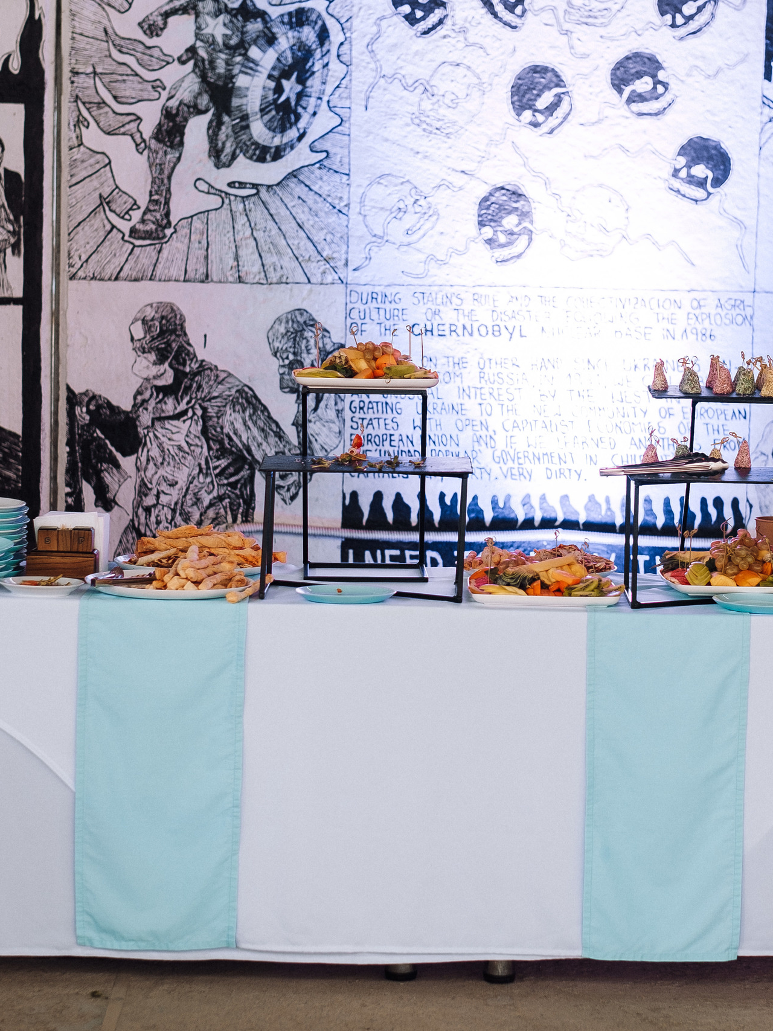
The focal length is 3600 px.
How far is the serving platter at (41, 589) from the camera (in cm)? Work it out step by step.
Opposite edges: (0, 583), (84, 586)
Actual size ~ 15.7 cm
Size in pixels = sqrt((84 - 0)**2 + (586 - 583)**2) = 84 px
Depth = focal length * actual size / size in pixels = 3600 * 15.7 / 84 = 672.9 cm
